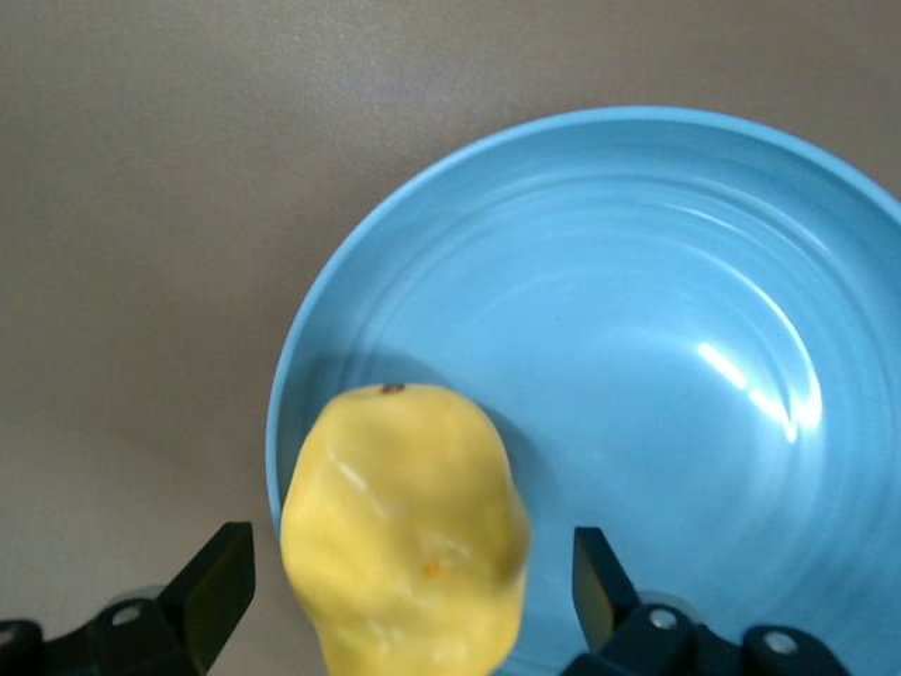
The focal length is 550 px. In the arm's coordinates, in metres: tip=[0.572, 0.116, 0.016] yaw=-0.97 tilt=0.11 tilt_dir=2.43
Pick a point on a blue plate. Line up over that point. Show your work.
Blue plate: at (658, 289)
Where the gripper would land: (418, 538)
Error right in the image ~ 0.071 m
Error up in the image ~ 0.074 m
Image right, in the arm's axes = (cos(yaw), sin(yaw)) = (cos(-0.97), sin(-0.97)) = (0.565, -0.825)
Image up, in the arm's axes = (-sin(yaw), cos(yaw)) = (0.825, 0.565)
Move = error right * image right + error up * image up = 0.071 * (0.565, -0.825) + 0.074 * (0.825, 0.565) = (0.101, -0.017) m
Goal = tip + move = (0.572, 0.116) + (0.101, -0.017) = (0.673, 0.099) m
Distance to move = sqrt(0.101**2 + (-0.017)**2) = 0.102 m
Lined up before moving (within 0.02 m)? 0.102 >= 0.02, so no
